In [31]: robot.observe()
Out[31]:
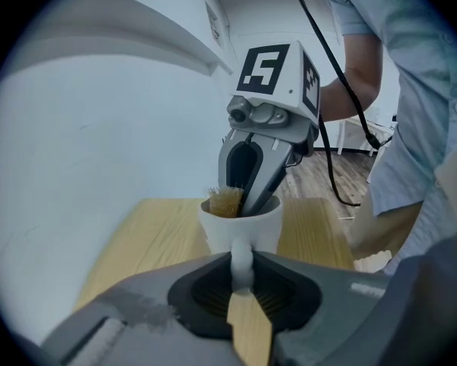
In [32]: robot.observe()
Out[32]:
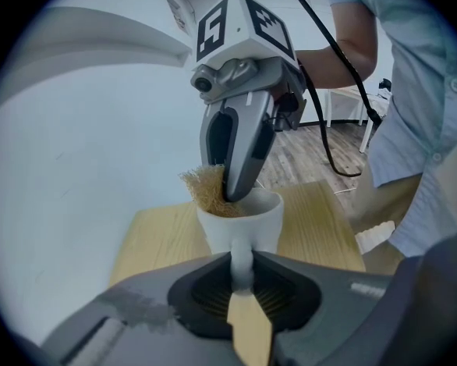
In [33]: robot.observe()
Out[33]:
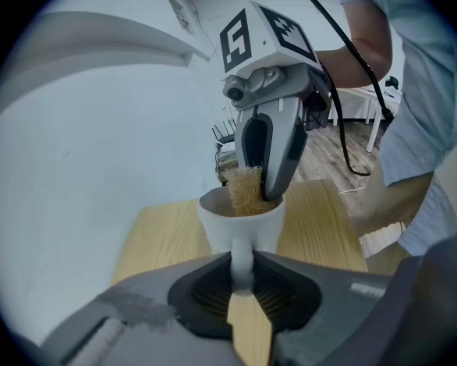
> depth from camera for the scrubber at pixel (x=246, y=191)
115mm
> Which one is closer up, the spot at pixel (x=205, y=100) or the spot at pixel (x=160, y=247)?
The spot at pixel (x=160, y=247)
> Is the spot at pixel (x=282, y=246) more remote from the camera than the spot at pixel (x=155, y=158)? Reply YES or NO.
NO
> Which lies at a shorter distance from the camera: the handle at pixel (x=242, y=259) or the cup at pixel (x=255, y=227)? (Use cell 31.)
The handle
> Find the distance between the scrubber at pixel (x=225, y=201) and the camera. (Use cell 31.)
127mm
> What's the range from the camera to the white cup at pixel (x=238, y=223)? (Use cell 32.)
106mm
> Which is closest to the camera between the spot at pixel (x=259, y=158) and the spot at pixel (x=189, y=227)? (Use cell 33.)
The spot at pixel (x=259, y=158)
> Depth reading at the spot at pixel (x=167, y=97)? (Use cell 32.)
664mm
